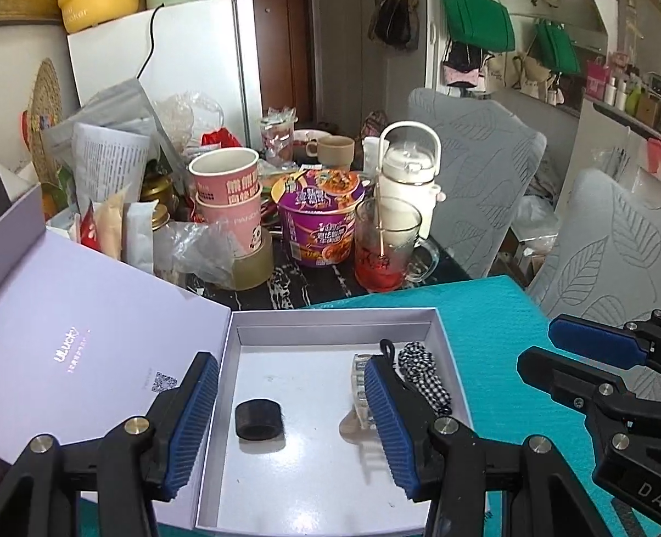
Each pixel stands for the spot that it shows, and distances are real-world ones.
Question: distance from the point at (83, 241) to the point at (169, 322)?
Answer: My estimate is 165 mm.

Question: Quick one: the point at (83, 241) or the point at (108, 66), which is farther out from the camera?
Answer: I think the point at (108, 66).

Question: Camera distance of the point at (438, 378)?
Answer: I'd say 322 mm.

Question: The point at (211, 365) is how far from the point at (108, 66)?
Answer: Around 907 mm, point to point.

